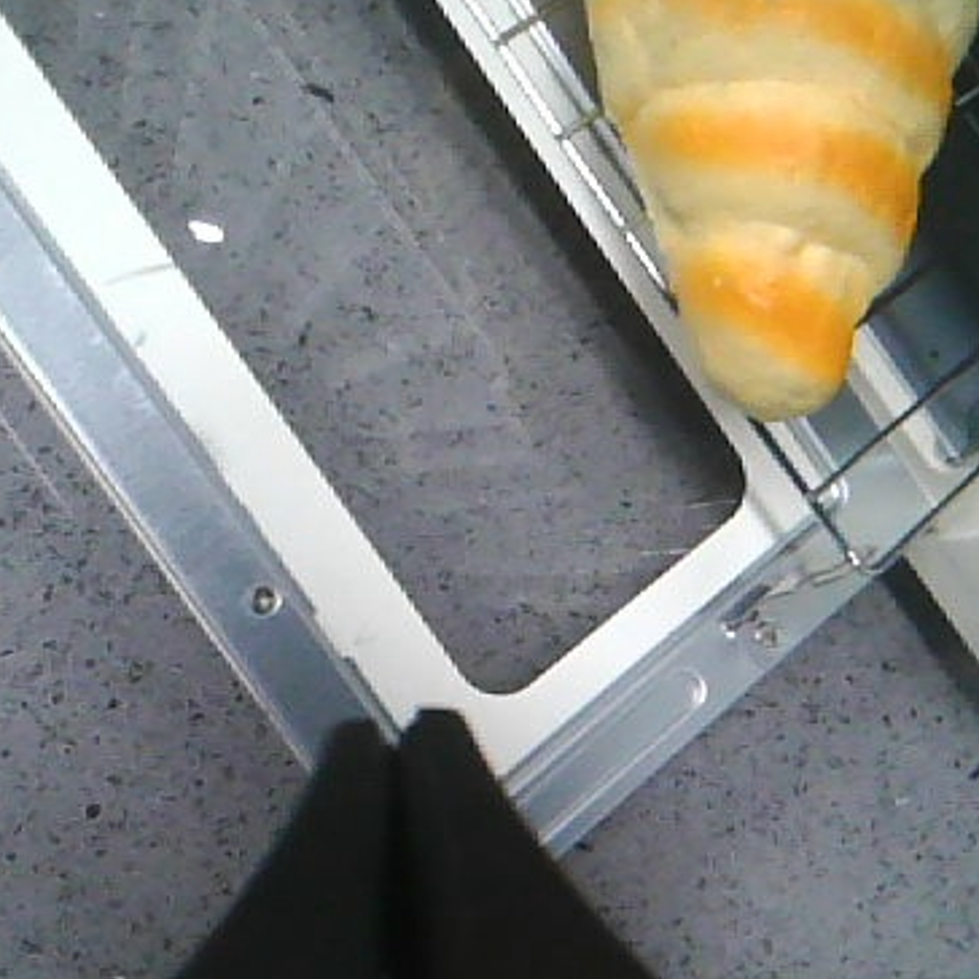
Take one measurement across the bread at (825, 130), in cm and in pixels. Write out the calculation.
Real size ≈ 6.0 cm
Opposite edges: (622, 130), (942, 130)
Apparent size = 942 - 622 = 320 px
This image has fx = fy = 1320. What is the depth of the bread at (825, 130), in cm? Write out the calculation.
Distance = focal length · real size / apparent size = 1320 · 6.0 / 320 = 24.8 cm
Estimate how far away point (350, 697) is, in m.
0.285
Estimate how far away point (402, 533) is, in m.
0.323
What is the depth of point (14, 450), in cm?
30.0
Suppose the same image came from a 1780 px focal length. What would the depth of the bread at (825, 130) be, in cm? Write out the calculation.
Distance = focal length · real size / apparent size = 1780 · 6.0 / 320 = 33.4 cm
